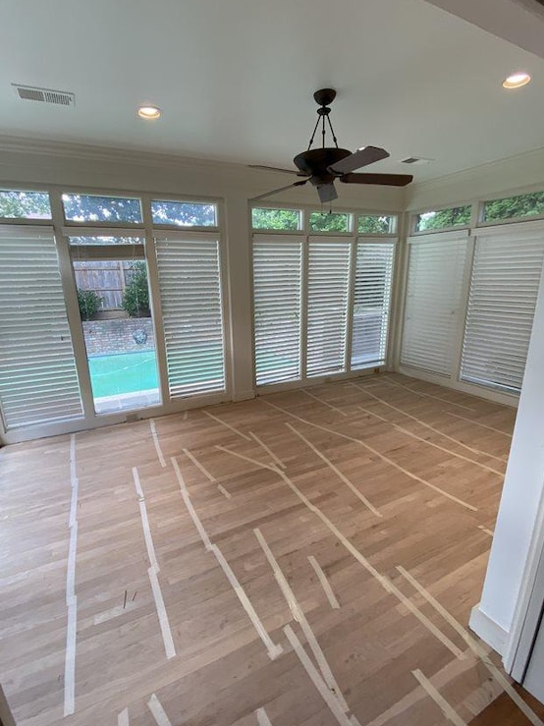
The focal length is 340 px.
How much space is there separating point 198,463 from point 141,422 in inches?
46.5

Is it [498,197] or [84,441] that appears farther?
[498,197]

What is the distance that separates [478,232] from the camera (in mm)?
4254

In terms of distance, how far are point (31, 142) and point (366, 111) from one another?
9.33ft

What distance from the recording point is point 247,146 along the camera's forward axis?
128 inches

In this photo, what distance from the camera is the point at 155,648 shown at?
1533mm

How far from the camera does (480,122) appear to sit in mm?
2917

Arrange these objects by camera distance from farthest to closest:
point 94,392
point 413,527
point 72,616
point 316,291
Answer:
point 316,291 → point 94,392 → point 413,527 → point 72,616

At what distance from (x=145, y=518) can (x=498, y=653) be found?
6.83ft

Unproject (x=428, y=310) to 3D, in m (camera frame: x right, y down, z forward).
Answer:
(2.28, -0.76, 5.02)

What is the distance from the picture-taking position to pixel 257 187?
3.99m

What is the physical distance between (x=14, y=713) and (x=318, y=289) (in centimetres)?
451

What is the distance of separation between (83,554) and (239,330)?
2832 mm

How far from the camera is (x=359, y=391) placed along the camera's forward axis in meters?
4.76

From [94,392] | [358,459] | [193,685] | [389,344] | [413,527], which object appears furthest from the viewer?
[389,344]

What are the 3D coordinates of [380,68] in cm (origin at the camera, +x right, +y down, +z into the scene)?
(65, -178, 208)

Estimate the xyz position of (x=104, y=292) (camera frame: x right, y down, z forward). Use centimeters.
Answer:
(-178, -75, 350)

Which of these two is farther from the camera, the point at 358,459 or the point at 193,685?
the point at 358,459

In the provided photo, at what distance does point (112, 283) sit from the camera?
11.6 feet

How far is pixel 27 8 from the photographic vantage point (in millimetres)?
1506

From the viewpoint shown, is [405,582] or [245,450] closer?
[405,582]

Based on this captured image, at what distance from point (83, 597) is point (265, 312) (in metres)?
3.40

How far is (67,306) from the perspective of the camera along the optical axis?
3336 mm
